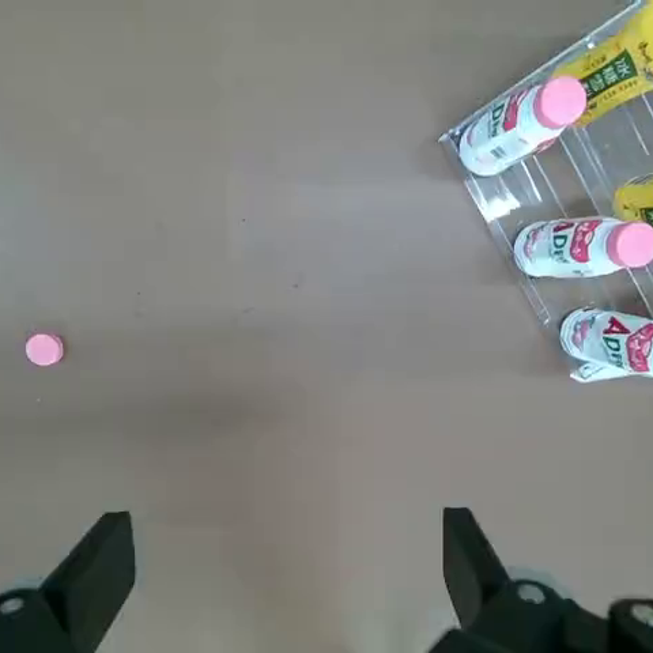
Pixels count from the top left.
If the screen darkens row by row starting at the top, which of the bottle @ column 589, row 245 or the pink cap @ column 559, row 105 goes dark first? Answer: The pink cap.
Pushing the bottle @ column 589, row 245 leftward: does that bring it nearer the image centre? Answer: Yes.
